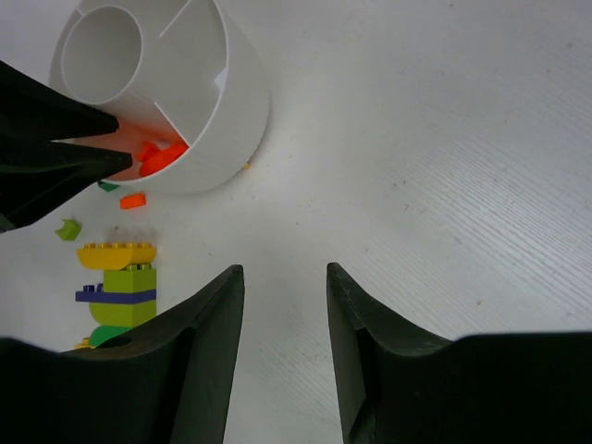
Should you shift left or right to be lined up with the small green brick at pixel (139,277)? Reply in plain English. The answer is left.
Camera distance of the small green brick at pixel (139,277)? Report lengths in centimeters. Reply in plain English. The small green brick at pixel (139,277) sits about 31.8 cm away.
